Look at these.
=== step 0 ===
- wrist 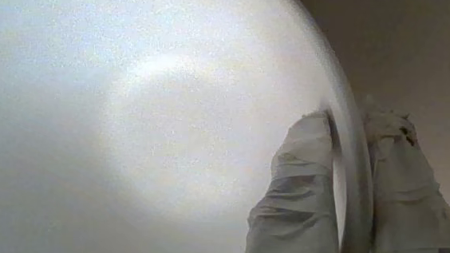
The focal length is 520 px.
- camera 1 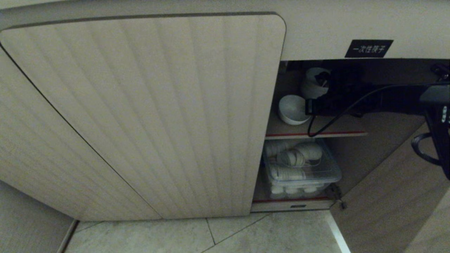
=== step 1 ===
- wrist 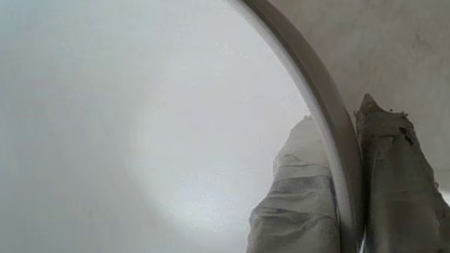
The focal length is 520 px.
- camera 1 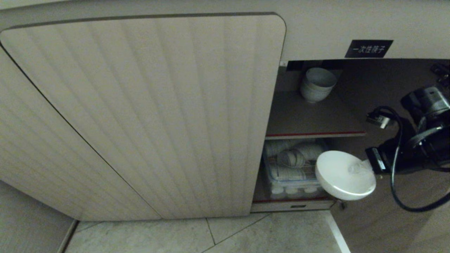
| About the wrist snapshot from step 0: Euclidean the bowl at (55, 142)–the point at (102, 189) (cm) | 2.5 |
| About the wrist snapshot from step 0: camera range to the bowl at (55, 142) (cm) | 21.0 |
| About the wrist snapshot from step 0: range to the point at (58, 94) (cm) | 20.7 |
